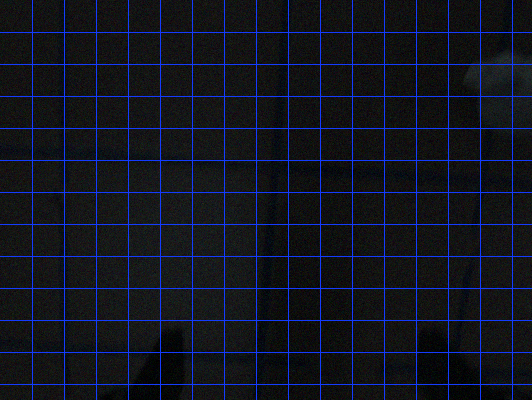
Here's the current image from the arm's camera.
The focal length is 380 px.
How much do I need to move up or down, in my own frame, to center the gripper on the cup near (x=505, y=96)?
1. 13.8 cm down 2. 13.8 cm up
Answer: 2.
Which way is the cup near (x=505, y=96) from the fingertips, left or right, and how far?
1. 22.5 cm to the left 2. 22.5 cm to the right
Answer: 2.
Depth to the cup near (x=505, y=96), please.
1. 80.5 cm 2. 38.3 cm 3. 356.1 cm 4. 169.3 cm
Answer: 2.
